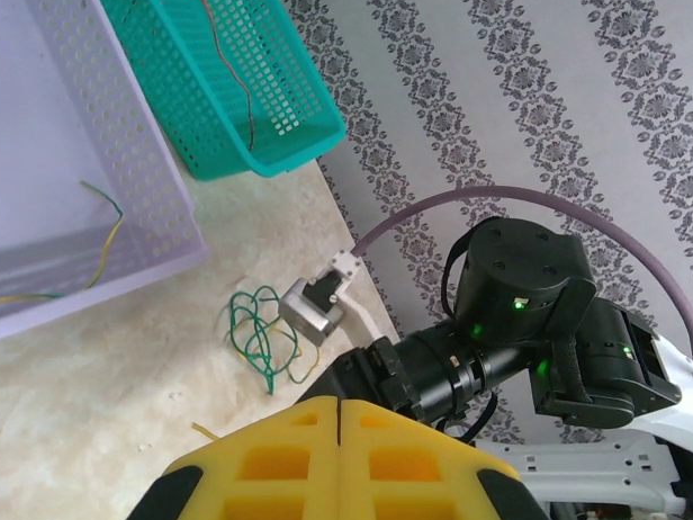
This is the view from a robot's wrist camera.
the surface at (x=189, y=338) distance from lens (inches): 17
farther of the surface at (x=660, y=359) and the surface at (x=609, y=41): surface at (x=609, y=41)
closer: the surface at (x=80, y=197) or the surface at (x=615, y=140): surface at (x=80, y=197)
